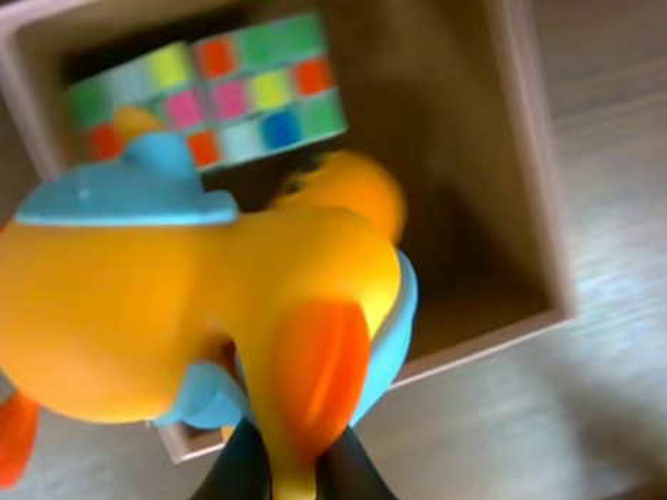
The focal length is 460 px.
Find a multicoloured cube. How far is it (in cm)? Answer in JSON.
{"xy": [250, 104], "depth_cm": 21.3}
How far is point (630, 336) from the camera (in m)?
0.326
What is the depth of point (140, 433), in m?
0.306
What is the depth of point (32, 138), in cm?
16.9
